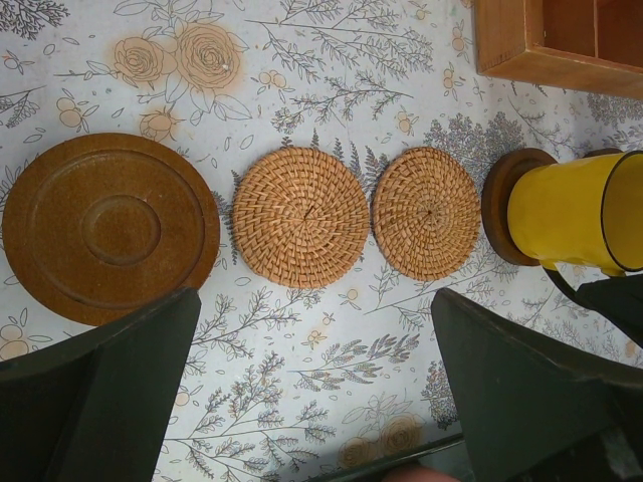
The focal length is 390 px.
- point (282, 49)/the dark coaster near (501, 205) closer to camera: point (282, 49)
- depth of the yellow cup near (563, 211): 28.9cm
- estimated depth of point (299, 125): 27.2cm
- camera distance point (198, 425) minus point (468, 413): 13.1cm
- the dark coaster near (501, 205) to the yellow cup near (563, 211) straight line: 5.6cm
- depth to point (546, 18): 36.7cm
